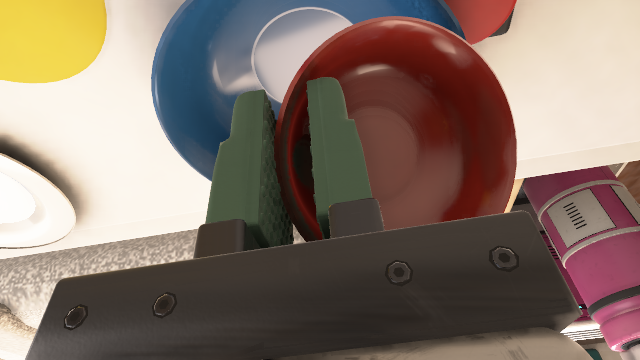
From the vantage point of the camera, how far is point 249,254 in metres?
0.07

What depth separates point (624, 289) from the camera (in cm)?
80.5

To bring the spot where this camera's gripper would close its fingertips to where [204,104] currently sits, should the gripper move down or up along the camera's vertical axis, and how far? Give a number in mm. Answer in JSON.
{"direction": "up", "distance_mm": 23}

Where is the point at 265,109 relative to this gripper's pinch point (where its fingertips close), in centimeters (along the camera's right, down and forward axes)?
(-0.9, -0.3, -1.8)

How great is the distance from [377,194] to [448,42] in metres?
0.06

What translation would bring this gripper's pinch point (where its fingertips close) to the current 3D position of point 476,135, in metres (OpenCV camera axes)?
(0.071, 0.001, 0.016)

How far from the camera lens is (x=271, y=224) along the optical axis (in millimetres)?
95

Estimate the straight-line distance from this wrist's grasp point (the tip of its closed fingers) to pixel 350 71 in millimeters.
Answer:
31

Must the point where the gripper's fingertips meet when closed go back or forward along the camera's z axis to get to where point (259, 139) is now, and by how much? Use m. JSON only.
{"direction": "back", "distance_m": 0.029}

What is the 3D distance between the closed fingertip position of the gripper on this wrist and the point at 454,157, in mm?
70

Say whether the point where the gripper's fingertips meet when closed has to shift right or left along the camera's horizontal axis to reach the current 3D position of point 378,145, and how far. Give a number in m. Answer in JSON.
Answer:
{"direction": "right", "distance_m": 0.032}

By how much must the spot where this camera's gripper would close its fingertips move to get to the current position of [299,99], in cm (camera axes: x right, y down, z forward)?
(0.1, -0.8, -0.9)

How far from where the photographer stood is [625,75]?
238mm

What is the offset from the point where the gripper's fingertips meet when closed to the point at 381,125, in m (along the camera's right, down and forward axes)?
(0.034, -0.003, 0.020)

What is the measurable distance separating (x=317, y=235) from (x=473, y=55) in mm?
85

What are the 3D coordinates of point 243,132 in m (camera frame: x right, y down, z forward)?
(-0.022, -0.014, 0.103)

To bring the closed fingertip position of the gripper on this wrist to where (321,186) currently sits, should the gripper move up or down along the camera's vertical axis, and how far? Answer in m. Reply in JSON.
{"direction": "down", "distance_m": 0.021}

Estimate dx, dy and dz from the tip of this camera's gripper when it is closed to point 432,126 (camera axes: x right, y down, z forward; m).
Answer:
(0.056, -0.003, 0.023)

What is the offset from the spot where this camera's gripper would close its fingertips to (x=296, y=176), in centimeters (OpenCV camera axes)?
(-0.1, 1.8, 0.3)

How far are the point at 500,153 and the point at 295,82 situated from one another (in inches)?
3.31
